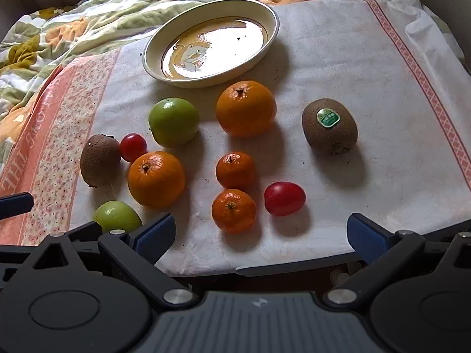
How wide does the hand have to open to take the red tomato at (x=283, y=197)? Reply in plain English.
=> That'd be about 1.4 in.
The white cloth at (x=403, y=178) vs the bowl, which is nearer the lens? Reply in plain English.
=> That's the white cloth.
